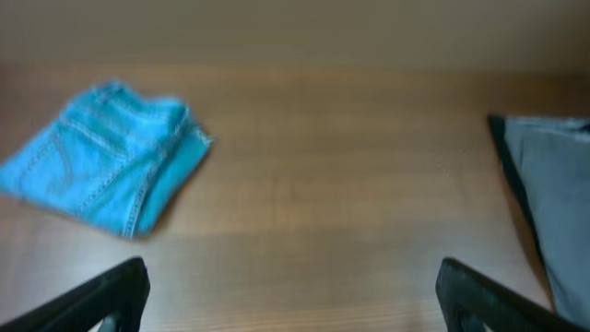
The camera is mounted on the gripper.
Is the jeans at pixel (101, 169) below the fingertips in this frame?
No.

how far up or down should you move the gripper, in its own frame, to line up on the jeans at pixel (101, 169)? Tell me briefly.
Go 12.3 cm down.

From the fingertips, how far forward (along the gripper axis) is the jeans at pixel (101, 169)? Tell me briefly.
About 31.8 cm, forward only.

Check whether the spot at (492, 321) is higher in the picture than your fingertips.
No.

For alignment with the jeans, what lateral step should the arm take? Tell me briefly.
Probably 28.6 cm to the left.

